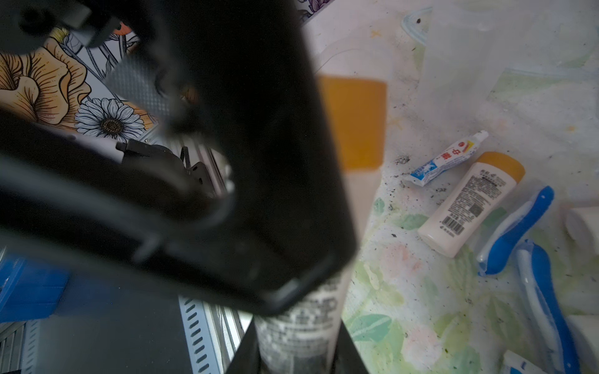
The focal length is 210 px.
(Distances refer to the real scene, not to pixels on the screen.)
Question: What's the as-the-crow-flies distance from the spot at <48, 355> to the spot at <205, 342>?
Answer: Measured point to point, the spot at <48, 355> and the spot at <205, 342> are 14.4 in apart.

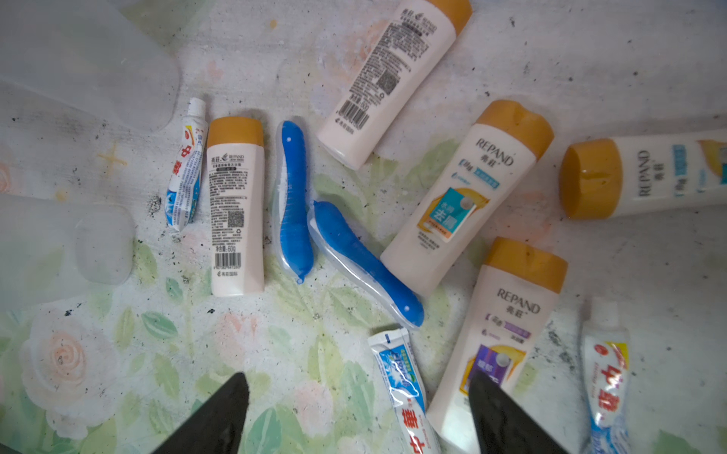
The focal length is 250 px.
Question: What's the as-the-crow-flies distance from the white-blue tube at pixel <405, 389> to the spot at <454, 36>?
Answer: Measured point to point, the white-blue tube at pixel <405, 389> and the spot at <454, 36> are 8.5 in apart.

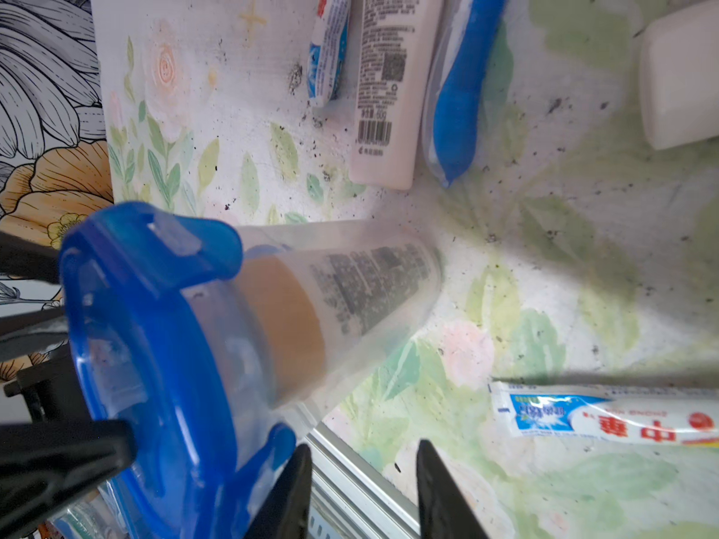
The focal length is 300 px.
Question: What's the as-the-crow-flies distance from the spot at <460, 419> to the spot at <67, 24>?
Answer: Measured point to point, the spot at <460, 419> and the spot at <67, 24> are 25.0 in apart.

